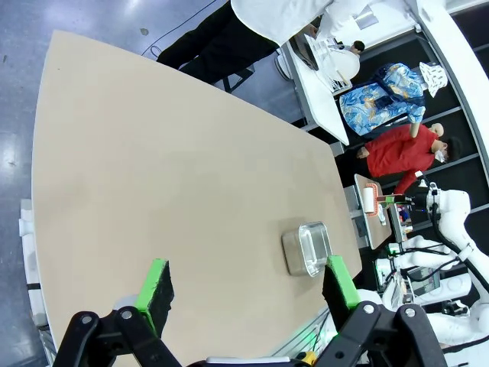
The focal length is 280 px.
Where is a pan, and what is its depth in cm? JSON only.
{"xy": [307, 248], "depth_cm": 66.1}
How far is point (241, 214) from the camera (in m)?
0.56
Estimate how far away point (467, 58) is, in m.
2.85
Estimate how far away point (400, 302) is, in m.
2.28
